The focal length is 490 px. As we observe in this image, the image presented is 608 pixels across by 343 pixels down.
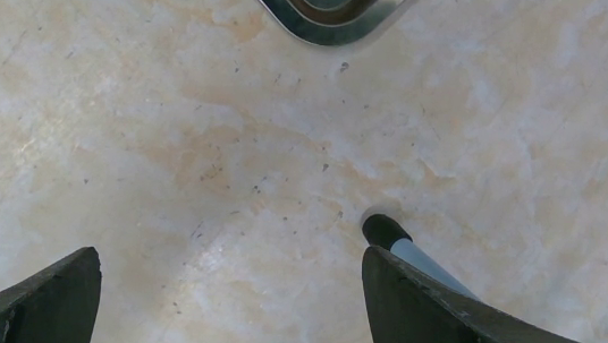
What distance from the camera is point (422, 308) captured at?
105 millimetres

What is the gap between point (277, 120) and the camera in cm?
27.5

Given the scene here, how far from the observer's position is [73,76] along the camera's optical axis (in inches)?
9.72

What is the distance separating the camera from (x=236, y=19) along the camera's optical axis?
0.26 metres

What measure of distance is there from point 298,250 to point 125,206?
0.338ft

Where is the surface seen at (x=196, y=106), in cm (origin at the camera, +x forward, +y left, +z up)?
(26.4, 5.9, 3.5)

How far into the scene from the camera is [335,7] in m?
0.27

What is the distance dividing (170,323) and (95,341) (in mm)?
45

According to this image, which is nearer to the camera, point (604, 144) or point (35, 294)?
point (35, 294)

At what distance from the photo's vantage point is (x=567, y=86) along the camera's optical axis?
31.4cm

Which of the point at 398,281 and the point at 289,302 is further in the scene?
the point at 289,302

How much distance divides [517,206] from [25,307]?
0.29 m

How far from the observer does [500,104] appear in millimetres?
305

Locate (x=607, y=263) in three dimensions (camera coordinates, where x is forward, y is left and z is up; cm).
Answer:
(34.0, -19.6, -6.0)

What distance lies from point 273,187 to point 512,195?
148mm

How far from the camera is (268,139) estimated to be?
27.6 centimetres

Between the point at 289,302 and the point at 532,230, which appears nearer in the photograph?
the point at 289,302

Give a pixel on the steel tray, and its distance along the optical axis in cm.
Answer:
(330, 28), 26.8 cm
